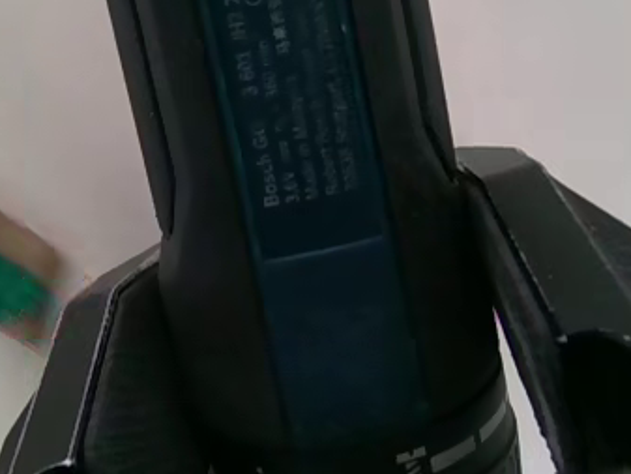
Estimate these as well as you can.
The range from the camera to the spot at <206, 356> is 77 mm.
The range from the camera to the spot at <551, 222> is 69 mm.
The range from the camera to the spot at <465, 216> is 76 mm.
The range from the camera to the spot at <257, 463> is 78 mm.
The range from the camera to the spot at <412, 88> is 69 mm.
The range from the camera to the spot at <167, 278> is 77 mm.
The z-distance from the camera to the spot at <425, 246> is 73 mm.
